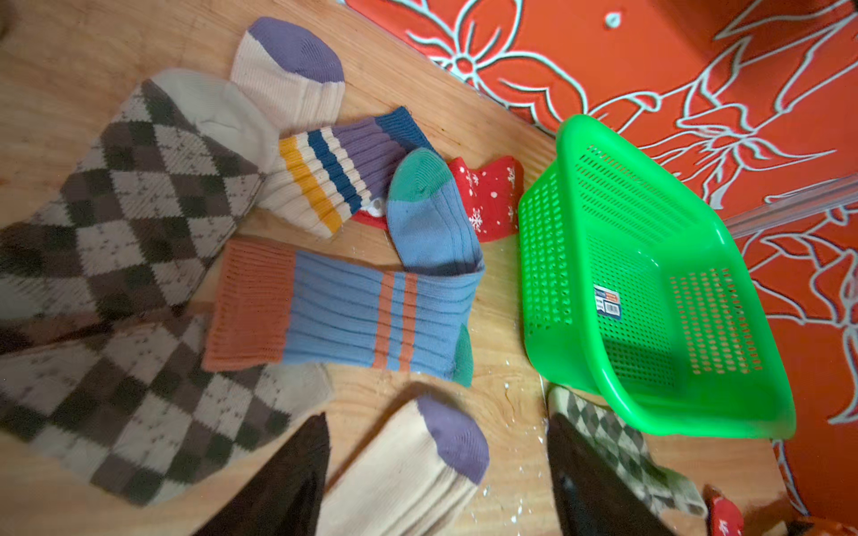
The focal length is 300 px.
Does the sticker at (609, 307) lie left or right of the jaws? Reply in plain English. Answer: Relative to the end effector, the sticker at (609, 307) falls on the right.
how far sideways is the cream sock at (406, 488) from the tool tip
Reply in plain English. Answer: The sideways correction needed to align the end effector with the cream sock at (406, 488) is 0.017 meters left.
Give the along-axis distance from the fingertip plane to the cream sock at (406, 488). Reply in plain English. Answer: Measured along the approach axis, the fingertips are short of the cream sock at (406, 488) by 0.047 meters.
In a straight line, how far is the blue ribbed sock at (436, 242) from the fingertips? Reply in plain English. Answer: Distance from the claw tips to the blue ribbed sock at (436, 242) is estimated at 0.169 meters.
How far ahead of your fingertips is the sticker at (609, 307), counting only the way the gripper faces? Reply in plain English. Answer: Along the gripper's pointing direction, the sticker at (609, 307) lies ahead of the fingertips by 0.249 meters.
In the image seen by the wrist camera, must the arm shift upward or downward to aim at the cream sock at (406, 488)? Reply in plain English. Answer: In my own camera frame, to point at the cream sock at (406, 488) I have to go down.
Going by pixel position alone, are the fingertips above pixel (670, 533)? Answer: Yes.
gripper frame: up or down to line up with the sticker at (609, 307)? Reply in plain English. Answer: To aim directly at the sticker at (609, 307), the end effector must shift, in its own frame, down.
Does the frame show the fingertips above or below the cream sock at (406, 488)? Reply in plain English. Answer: The fingertips appear above the cream sock at (406, 488) in the frame.
